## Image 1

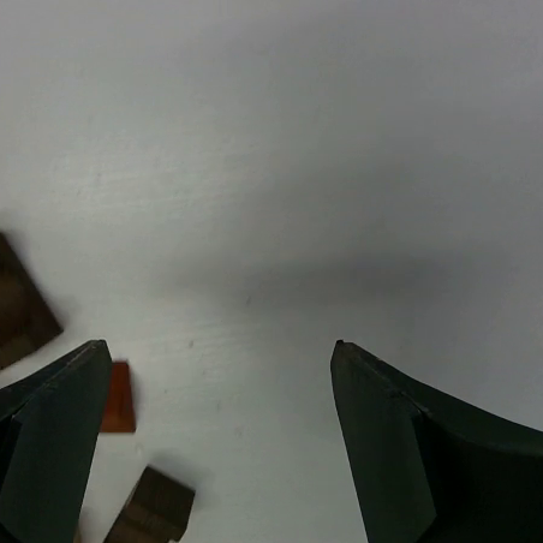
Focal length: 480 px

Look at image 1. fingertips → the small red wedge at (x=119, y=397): 9.6 cm.
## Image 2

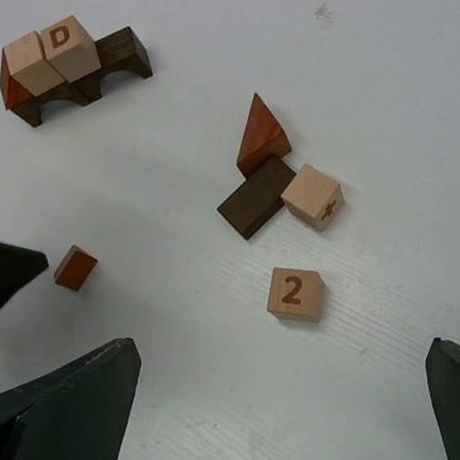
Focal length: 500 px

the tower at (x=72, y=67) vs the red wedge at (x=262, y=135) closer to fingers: The red wedge.
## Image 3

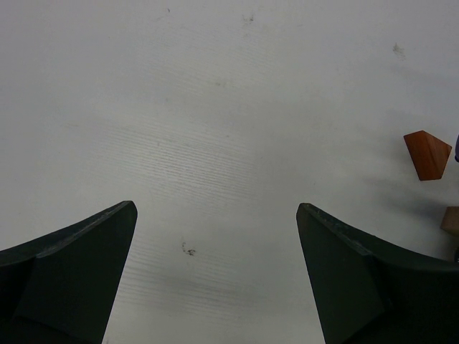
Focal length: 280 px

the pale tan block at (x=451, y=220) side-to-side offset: Right: 27.4 cm.
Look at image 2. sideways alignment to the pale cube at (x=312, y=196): Right: 2.1 cm.
